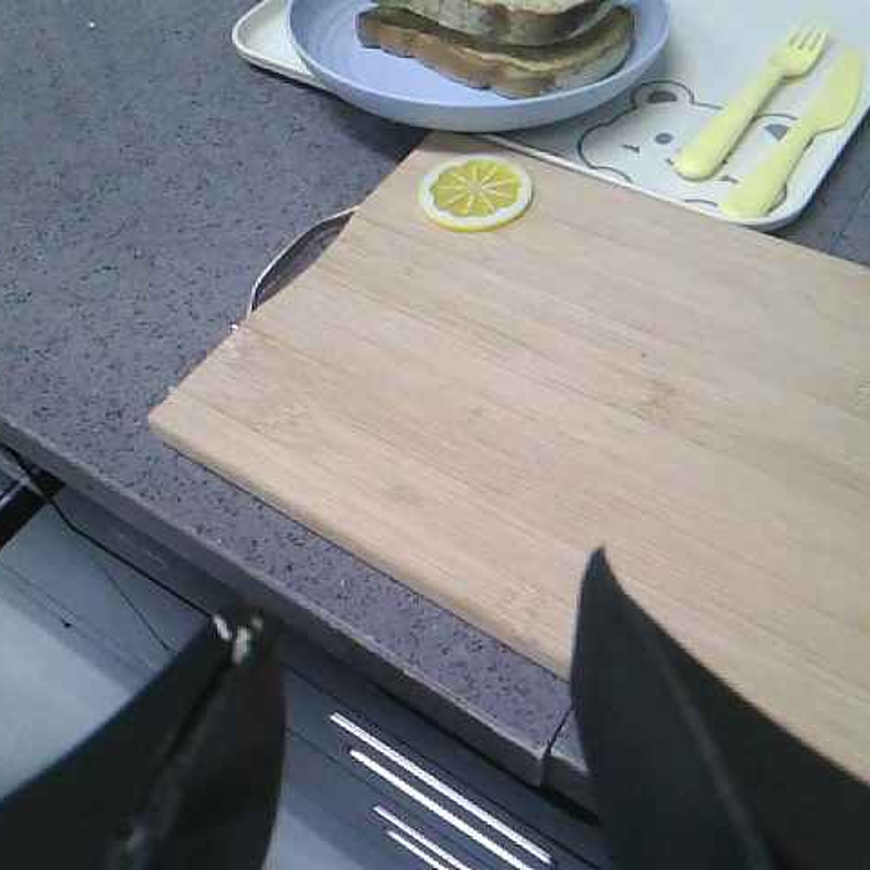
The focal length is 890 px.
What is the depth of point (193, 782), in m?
0.074
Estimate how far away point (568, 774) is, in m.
0.314
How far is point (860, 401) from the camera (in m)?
0.367
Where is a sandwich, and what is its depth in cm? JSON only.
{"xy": [521, 49], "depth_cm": 50.0}
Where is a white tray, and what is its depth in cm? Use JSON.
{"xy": [624, 140], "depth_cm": 50.2}
